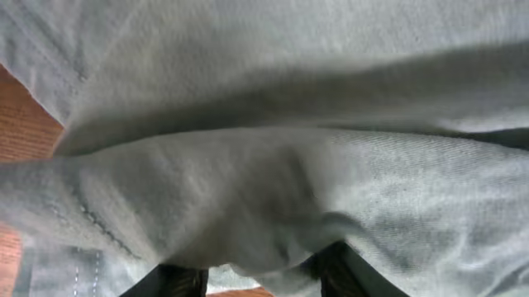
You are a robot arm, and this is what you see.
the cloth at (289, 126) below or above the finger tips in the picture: Above
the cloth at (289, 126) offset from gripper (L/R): 1.0 centimetres to the right
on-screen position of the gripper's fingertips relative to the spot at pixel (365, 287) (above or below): Above
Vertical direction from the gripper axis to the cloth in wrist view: Up
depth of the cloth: 10.1 centimetres
